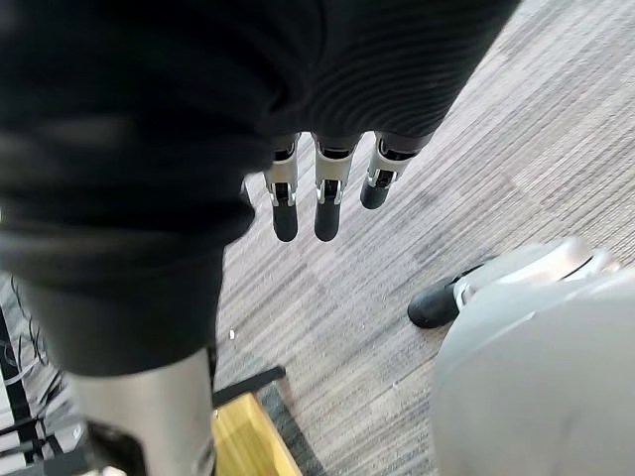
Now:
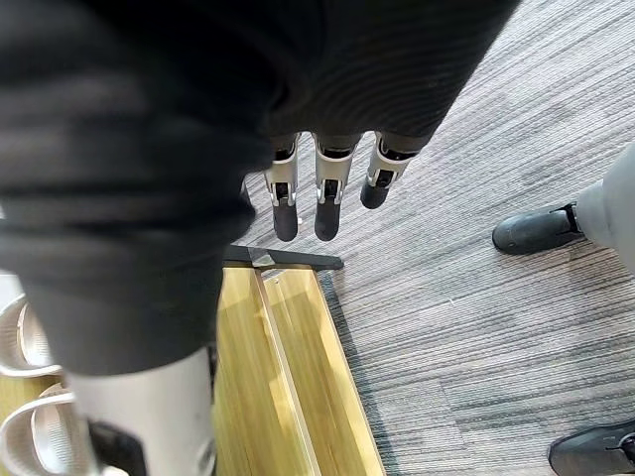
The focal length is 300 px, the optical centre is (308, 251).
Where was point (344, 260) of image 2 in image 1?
[285, 366]
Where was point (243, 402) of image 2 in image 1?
out of view
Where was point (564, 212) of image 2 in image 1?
[455, 284]
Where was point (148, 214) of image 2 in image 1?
on the gripper
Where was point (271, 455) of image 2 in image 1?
out of view
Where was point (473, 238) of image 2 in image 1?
[393, 319]
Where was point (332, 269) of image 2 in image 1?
[275, 379]
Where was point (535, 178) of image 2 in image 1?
[425, 256]
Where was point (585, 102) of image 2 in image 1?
[441, 186]
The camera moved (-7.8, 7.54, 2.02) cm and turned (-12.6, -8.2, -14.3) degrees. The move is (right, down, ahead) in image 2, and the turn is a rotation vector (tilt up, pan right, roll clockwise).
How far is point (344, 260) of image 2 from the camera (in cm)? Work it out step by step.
Same point in image 1: (285, 366)
Lens distortion: small
With the camera's turn undone = (285, 366) rotated by (12.6, 8.2, 14.3) degrees = (310, 292)
Parallax in x = 310 - 344 = -34 px
Pixels from centre = 310 - 308 = 2 px
Depth = (focal length * move right - pixels from centre * move ahead) / parallax = (300 * (-7.8) - 2 * 2.02) / (-34) = (-2340 - 4.04) / (-34) = -2344.04 / (-34) = 68.9 cm
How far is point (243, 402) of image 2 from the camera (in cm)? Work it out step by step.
Same point in image 1: out of view, so can't triangulate
Estimated depth: about 43.9 cm
